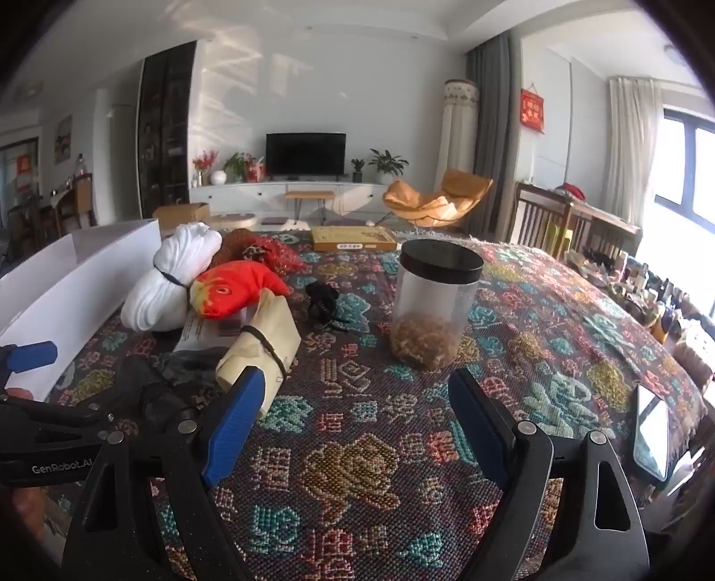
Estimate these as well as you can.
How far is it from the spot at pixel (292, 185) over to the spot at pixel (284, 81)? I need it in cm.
125.9 centimetres
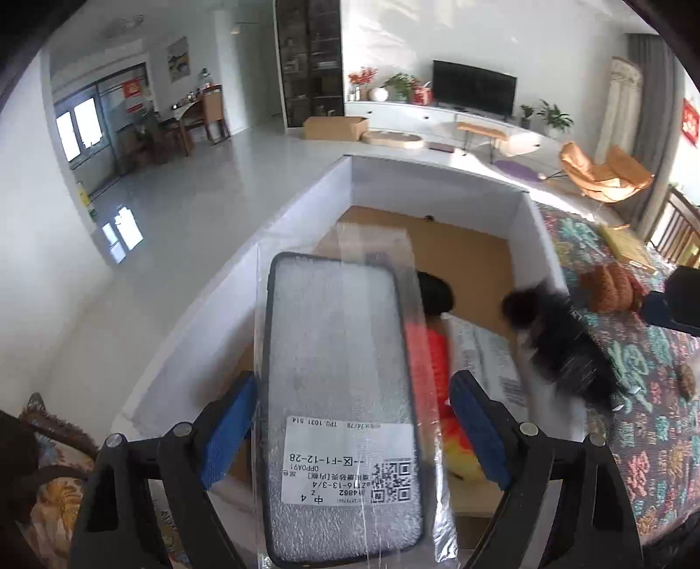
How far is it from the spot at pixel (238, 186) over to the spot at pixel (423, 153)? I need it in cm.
161.4 centimetres
